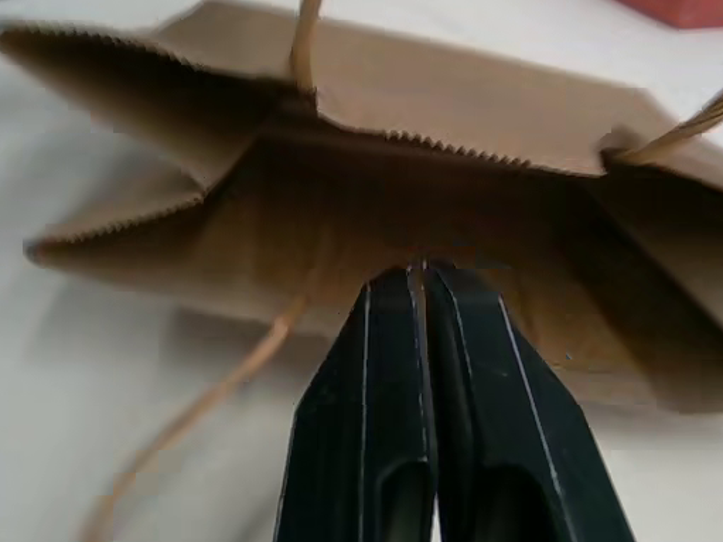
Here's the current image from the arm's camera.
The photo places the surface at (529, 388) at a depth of 6.4 centimetres.
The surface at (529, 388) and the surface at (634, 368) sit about 9.9 centimetres from each other.
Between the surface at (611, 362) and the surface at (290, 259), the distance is 9.1 centimetres.
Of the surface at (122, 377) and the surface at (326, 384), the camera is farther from the surface at (122, 377).
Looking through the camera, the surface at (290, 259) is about 15.7 centimetres away.
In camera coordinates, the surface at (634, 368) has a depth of 14.6 centimetres.
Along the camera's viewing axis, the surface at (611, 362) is 14.7 centimetres out.
